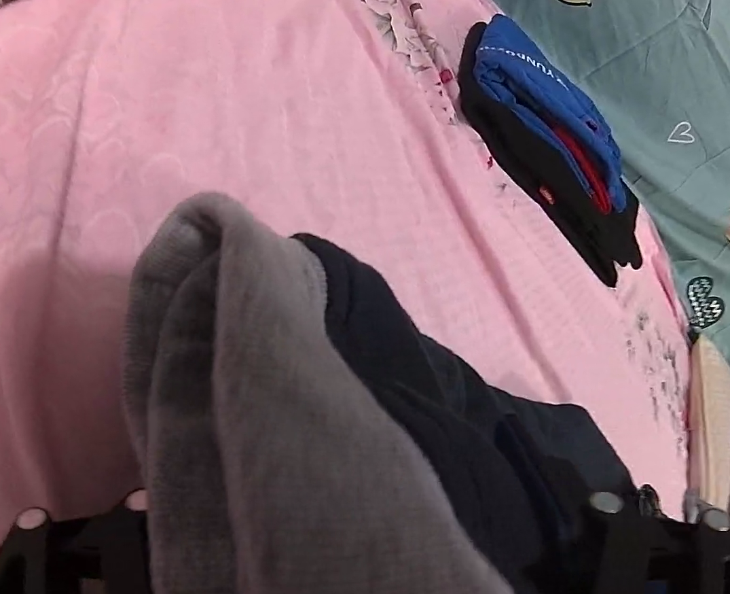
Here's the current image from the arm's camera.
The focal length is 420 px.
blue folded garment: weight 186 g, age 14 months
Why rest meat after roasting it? Resting lets the juices settle so that less is lost when the meat is cut.
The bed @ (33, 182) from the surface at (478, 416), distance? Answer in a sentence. Measured point to point, the bed @ (33, 182) and the surface at (478, 416) are 194 millimeters apart.
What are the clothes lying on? They are on a pink cover with some floral patterns, which looks like bedding.
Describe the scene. Gray and dark folded fabric fills the foreground, near the dark tips of a gripper at the bottom edge. Farther back, a blue garment with white lettering and a bit of red rests on black clothing. A pink floral cover lies beneath, with teal fabric printed with hearts at the upper right.
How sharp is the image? It is somewhat soft and grainy, with little fine detail in the fabric.
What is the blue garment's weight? 186 g
